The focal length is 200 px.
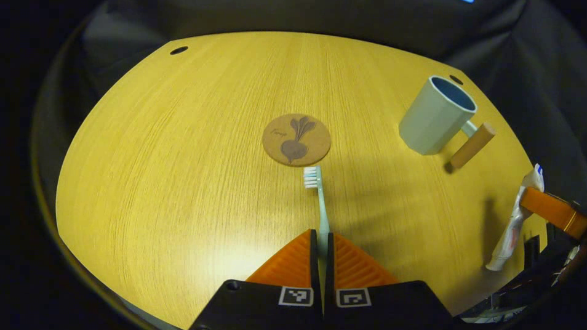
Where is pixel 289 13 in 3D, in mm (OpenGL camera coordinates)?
(-35, 476, -395)

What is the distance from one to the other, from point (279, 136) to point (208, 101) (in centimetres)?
14.1

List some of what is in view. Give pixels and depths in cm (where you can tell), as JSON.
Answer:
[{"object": "toothbrush", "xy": [320, 201]}, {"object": "round coaster", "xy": [296, 140], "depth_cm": 23.7}]

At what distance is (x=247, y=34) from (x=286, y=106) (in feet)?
1.278

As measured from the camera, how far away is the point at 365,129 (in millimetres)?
255

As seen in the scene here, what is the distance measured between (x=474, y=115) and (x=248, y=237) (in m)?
0.526

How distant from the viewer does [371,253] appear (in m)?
0.163

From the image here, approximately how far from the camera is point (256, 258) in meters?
0.161

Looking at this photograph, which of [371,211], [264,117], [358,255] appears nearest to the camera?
[358,255]

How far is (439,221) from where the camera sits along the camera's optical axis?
0.583 feet

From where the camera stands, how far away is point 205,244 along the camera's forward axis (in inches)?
6.48

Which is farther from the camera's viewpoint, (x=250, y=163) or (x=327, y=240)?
(x=250, y=163)

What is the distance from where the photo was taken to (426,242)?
0.165 meters

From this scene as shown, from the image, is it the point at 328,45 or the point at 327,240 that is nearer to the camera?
the point at 327,240

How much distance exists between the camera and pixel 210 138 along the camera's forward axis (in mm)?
234

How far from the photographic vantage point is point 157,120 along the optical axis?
0.248 metres

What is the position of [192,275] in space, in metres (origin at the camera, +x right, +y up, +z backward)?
(-0.103, -0.120, -0.145)

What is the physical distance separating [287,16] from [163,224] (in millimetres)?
600
